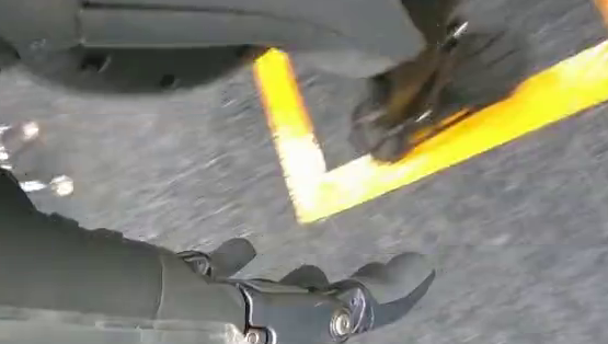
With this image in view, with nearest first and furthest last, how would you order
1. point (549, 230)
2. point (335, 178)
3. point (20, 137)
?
point (549, 230) → point (335, 178) → point (20, 137)

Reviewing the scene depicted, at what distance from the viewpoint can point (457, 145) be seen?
24.19 inches

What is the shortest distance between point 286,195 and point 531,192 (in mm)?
357

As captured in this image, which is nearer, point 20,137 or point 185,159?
point 185,159

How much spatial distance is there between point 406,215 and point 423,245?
0.152 ft

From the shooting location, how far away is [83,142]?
3.245 ft

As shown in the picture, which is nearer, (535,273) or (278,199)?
(535,273)

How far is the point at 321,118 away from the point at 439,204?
0.723 ft

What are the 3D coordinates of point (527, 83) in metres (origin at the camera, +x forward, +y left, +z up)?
(0.573, -0.274, 0.108)

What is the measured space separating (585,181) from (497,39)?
201mm

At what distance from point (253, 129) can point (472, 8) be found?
15.08 inches

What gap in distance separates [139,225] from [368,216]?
0.465 meters

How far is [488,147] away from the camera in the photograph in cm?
59.5

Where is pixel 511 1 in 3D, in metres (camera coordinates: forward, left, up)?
(0.586, -0.262, 0.215)

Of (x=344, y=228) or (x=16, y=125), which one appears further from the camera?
(x=16, y=125)

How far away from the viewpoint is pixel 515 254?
574 mm

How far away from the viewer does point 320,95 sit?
2.392ft

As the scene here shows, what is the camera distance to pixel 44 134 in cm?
105.6

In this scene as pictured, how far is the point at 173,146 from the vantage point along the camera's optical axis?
2.862ft

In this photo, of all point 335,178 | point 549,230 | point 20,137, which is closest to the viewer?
point 549,230

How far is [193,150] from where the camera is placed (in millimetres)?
850

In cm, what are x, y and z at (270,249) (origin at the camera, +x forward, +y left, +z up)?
(77.2, 5.5, -12.4)

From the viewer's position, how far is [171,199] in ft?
2.859
